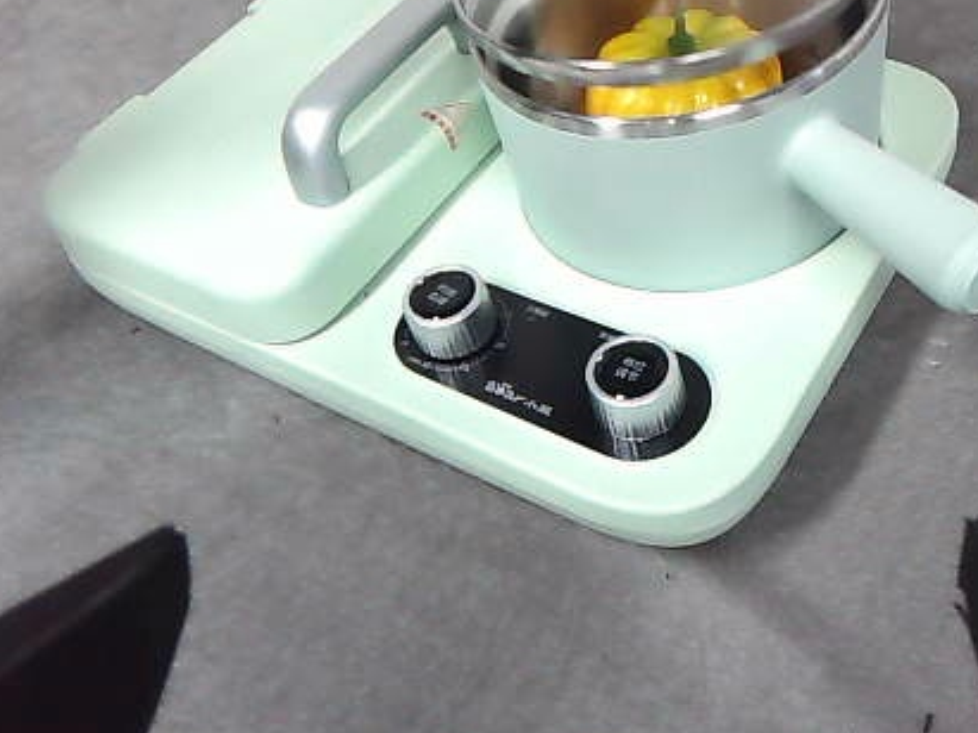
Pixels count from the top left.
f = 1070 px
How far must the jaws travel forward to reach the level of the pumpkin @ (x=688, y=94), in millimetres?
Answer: 257 mm ahead.
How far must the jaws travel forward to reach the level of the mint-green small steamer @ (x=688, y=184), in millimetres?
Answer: 260 mm ahead.
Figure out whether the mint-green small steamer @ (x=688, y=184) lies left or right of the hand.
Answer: For the mint-green small steamer @ (x=688, y=184), it's right.
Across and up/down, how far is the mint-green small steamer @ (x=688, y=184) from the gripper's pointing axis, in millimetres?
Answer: Go 40 mm right and 25 mm down.
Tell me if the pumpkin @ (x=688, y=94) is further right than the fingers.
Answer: Yes.
